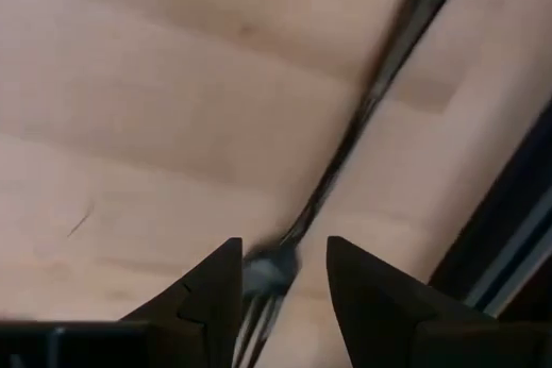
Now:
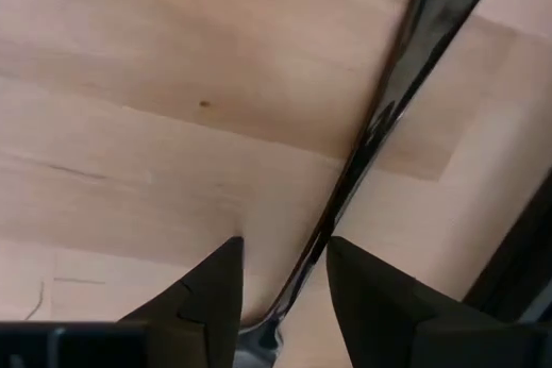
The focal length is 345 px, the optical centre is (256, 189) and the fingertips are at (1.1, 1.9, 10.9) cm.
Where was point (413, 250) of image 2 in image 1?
[419, 181]
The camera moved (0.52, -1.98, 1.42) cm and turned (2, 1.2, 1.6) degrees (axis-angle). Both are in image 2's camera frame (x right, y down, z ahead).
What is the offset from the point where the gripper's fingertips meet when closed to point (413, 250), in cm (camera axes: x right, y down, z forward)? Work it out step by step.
Same point in image 1: (419, 181)
Lens distortion: small
With the camera's turn undone = (419, 181) rotated by (-2, -1.2, -1.6) degrees = (410, 189)
Shift in y = 189 - 250 = -61 px
Pixels from centre = 189 - 189 = 0 px
Depth = (focal length · move down - pixels from centre · move ahead) / shift = (345 · (-1.98) - 0 · 1.42) / (-61) = (-683.1 - 0) / (-61) = -683.1 / (-61) = 11.2 cm
Right of the camera = (x - centre x) · depth / focal length = (413 - 256) · 11.2 / 345 = 5.1 cm
Down from the camera = (y - centre y) · depth / focal length = (250 - 189) · 11.2 / 345 = 2.0 cm
Offset = (right, down, depth) - fingertips = (5.1, 2.0, 11.2) - (1.1, 1.9, 10.9) = (4.0, 0.1, 0.3) cm
Would the fingertips close on that exact spot? maybe
